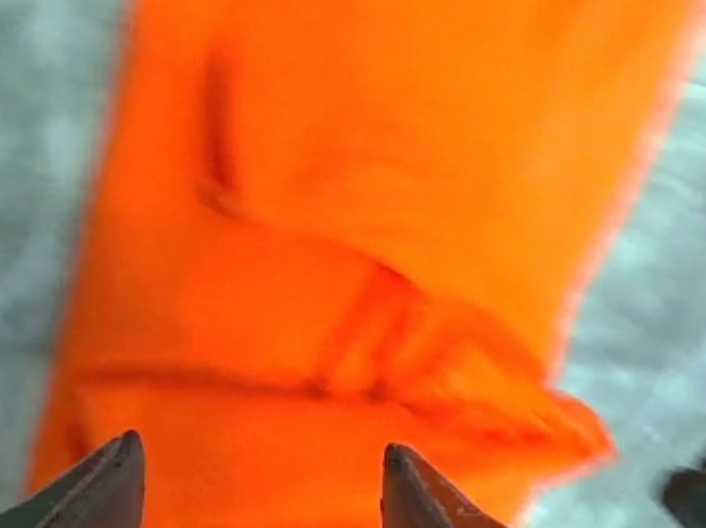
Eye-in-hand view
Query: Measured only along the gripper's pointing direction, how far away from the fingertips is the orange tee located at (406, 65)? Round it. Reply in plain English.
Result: The fingertips would draw even with the orange tee located at (406, 65) after a forward move of 12 cm.
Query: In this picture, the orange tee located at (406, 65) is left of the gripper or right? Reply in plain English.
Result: In this image, the orange tee located at (406, 65) sits on the gripper's right.
